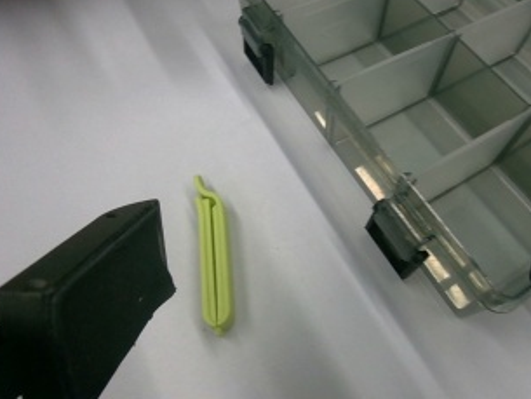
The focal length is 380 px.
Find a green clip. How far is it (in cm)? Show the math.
Location: (215, 258)
Edges: (210, 188), (219, 336)
Apparent span = √((219 − 210)² + (336 − 188)²) = 148 px
Physical span ≈ 5.9 cm
Distance = focal length × physical span ÷ apparent span = 380 × 5.9 ÷ 148 = 15.1 cm
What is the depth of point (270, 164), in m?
0.182
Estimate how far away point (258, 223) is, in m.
0.167
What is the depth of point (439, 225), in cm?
12.2
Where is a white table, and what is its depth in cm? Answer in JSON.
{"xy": [53, 112], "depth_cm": 19.4}
